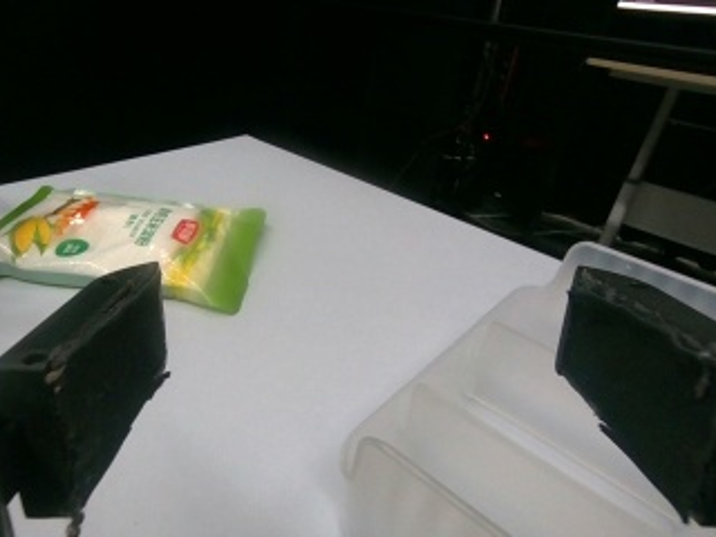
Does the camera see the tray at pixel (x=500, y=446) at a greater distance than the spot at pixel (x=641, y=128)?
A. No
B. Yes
A

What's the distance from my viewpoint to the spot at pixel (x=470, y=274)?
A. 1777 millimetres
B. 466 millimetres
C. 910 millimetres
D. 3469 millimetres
B

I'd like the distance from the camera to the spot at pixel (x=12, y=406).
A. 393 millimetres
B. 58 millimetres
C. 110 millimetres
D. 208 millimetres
B

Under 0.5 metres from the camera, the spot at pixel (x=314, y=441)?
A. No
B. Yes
B

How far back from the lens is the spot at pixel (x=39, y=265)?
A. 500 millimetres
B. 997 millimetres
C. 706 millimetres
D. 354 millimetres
D

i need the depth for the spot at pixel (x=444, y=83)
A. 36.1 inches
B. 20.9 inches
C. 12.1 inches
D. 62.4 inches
D

